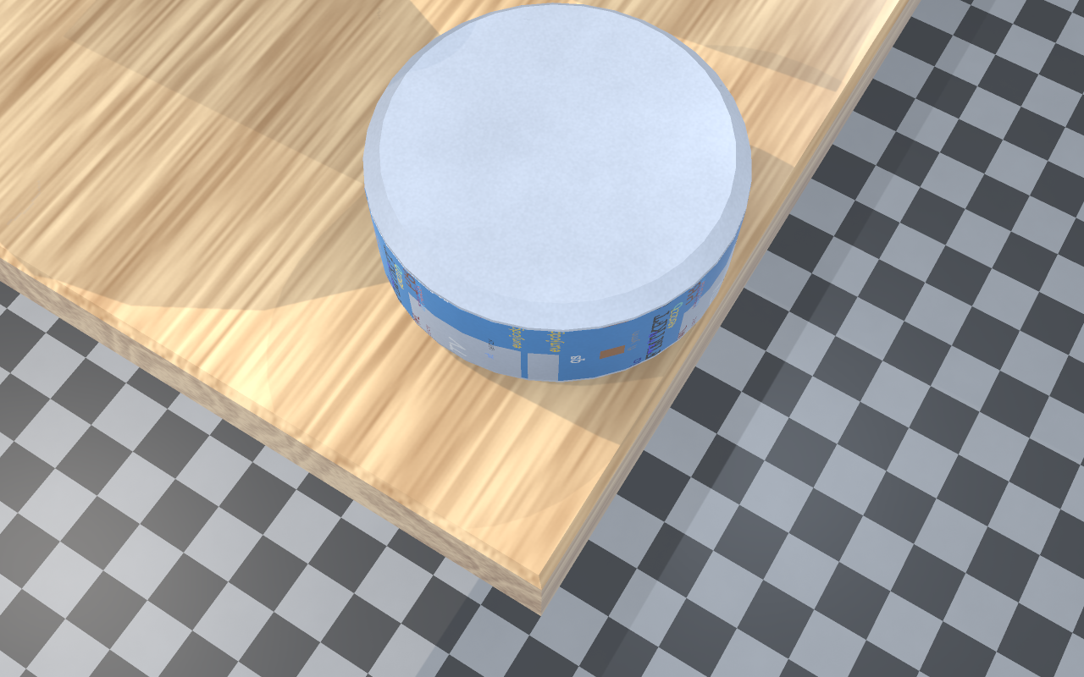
Q: Which one is less deep in the scene, the can at column 556, row 189 or the spot at column 998, row 378?
A: the can at column 556, row 189
Q: what is the distance from camera to the spot at column 28, row 478 minus the distance to the spot at column 558, row 100
(Unit: centimeters)
A: 73.7 centimetres
Q: Of the two, the spot at column 931, row 53 and the spot at column 406, row 250, which one is farther back?
A: the spot at column 931, row 53
Q: how far away is the spot at column 663, row 614 from the camera in this shot
(Unit: centimeters)
A: 95.7 centimetres
